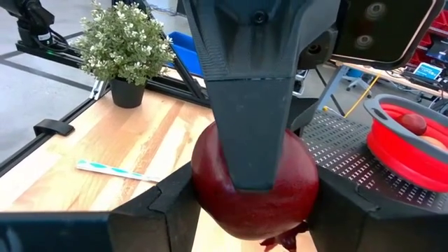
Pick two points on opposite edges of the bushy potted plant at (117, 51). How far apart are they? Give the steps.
Actual size ≈ 15.4 cm
Edges: (98, 78), (145, 13)
Size in the image = sqrt((145 - 98)^2 + (78 - 13)^2) = 80 px
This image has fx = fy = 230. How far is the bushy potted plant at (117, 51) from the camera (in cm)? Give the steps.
Distance = focal length * actual size / size in the image = 230 * 15.4 / 80 = 44.3 cm
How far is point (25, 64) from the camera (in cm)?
200.5
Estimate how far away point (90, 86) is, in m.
2.002
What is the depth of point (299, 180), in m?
0.073
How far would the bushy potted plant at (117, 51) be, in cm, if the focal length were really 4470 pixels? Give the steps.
Distance = focal length * actual size / size in the image = 4470 * 15.4 / 80 = 860.5 cm
